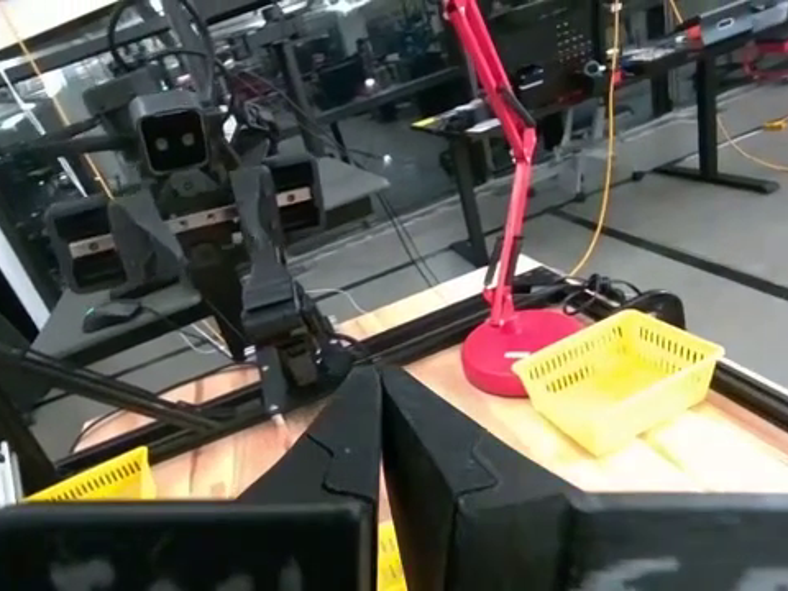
**Does a 3 inches opening suffice to grasp the yellow basket at (613, 380) across its width? Return JSON.**
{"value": false}

**Please report the distance between the lens and the yellow basket at (613, 380). Report lengths in inches. Return JSON.**
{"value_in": 22.5}

